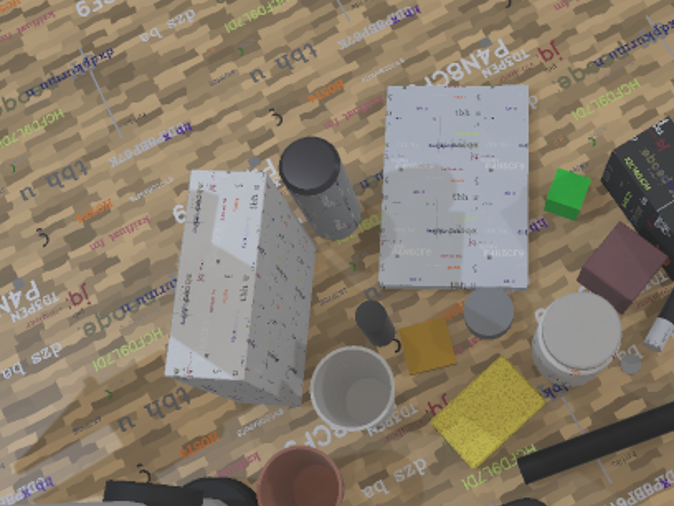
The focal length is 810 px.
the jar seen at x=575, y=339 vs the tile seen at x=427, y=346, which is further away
The tile

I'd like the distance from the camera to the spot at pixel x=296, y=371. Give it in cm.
75 cm

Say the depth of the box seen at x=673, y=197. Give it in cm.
69 cm

